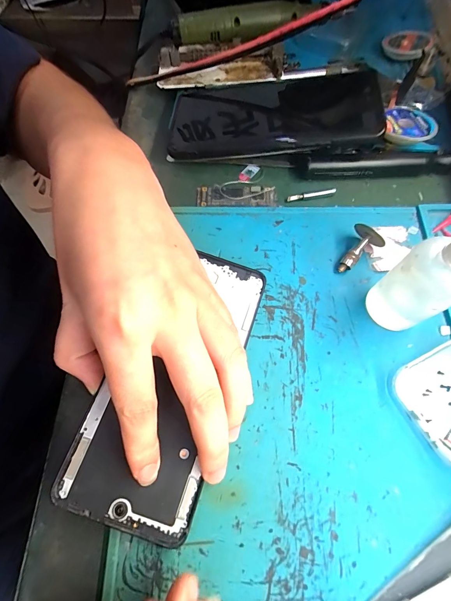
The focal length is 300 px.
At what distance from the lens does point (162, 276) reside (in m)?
0.141

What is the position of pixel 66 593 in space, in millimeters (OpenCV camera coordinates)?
(-81, 149, 151)

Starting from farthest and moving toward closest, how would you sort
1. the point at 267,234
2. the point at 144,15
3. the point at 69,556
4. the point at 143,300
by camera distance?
the point at 144,15 → the point at 267,234 → the point at 69,556 → the point at 143,300

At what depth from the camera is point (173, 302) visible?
140 mm

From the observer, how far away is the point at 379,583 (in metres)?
0.148

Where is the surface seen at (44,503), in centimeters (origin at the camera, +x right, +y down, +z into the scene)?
(-10.1, 11.3, 16.5)

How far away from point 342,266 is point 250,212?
0.080 m

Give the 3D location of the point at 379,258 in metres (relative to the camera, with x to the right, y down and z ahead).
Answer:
(0.111, -0.030, 0.213)

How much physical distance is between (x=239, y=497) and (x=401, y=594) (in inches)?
3.47

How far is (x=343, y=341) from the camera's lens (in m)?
0.194

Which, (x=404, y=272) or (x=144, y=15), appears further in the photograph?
(x=144, y=15)

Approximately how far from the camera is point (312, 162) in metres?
0.231

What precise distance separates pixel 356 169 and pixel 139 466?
0.831 ft

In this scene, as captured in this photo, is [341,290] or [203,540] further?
[341,290]

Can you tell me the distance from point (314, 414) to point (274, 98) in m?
0.269

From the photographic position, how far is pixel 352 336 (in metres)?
0.195

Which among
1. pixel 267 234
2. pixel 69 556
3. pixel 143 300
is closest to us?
pixel 143 300

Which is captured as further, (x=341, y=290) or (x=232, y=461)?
(x=341, y=290)

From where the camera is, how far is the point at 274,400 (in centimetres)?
18.1

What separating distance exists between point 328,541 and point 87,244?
0.631ft

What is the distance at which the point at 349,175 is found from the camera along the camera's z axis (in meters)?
0.240

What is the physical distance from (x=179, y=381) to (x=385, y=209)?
0.664 ft

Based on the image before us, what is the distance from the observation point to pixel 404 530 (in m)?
0.156
